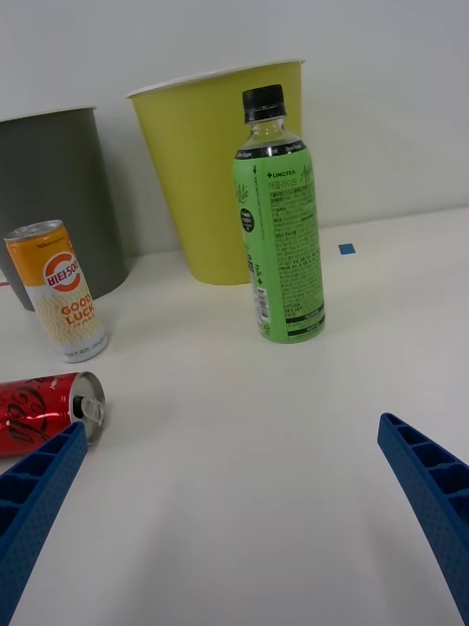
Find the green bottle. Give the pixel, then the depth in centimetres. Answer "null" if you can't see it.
279,232, 30.9 cm
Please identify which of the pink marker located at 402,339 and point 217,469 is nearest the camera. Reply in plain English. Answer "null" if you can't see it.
null
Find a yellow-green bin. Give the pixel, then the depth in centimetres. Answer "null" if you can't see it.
204,163, 42.3 cm
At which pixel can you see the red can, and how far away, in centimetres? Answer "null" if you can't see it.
42,412, 26.6 cm
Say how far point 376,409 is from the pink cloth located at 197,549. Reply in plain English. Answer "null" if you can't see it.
null
